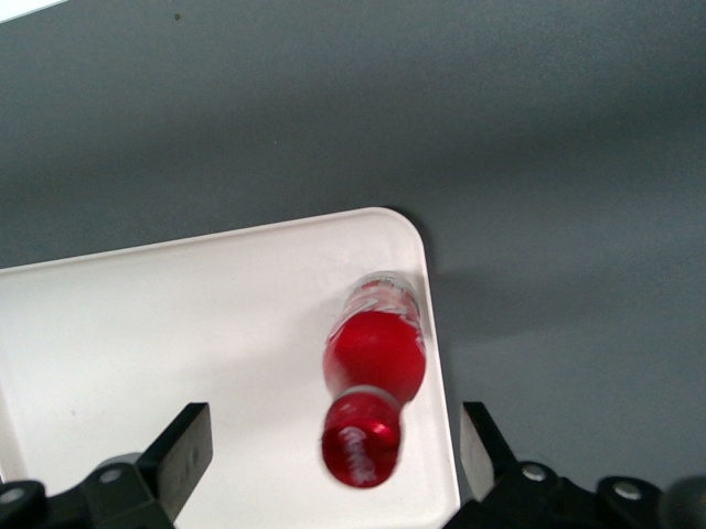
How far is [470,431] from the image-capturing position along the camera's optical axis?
12.3cm

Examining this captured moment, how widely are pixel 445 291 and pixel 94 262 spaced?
0.27 metres

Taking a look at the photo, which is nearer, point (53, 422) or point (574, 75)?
point (574, 75)

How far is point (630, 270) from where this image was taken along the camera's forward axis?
30.0 centimetres

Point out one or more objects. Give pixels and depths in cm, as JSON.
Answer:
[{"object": "tray", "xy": [167, 320], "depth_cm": 33.0}, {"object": "coke bottle", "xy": [373, 357], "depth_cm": 18.6}]

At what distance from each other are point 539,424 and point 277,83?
31.8 cm

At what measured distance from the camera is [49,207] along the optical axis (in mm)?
323

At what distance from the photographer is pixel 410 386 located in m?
0.19

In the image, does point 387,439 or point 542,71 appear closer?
point 387,439

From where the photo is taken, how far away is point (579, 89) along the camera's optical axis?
0.928 feet

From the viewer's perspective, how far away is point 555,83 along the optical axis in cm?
28.3

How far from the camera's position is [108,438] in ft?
1.15

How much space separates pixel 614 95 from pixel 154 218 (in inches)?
13.23

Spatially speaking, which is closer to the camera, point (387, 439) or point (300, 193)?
point (387, 439)

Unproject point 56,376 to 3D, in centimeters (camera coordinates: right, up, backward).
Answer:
(-24.7, -9.2, -34.5)

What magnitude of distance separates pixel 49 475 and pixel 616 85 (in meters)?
0.54

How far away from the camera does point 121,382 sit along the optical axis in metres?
0.34

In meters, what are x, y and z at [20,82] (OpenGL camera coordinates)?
(-0.247, 0.134, -0.309)
